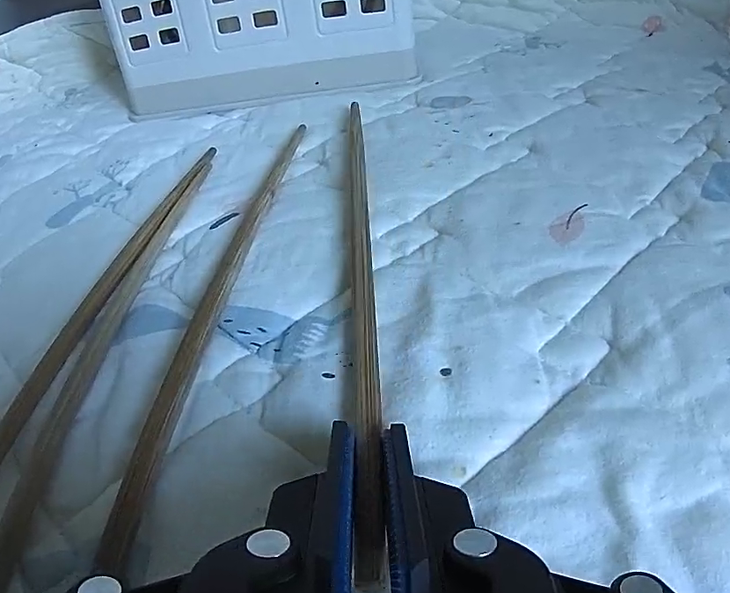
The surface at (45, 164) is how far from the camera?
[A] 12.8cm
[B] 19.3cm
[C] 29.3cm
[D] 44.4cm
[C] 29.3cm
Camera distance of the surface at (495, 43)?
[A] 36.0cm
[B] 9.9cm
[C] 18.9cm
[A] 36.0cm
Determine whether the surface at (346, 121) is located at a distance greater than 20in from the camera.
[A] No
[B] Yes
[A] No
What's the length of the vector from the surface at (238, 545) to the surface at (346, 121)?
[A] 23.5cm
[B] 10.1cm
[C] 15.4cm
[A] 23.5cm
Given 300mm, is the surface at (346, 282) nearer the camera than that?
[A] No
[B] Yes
[B] Yes
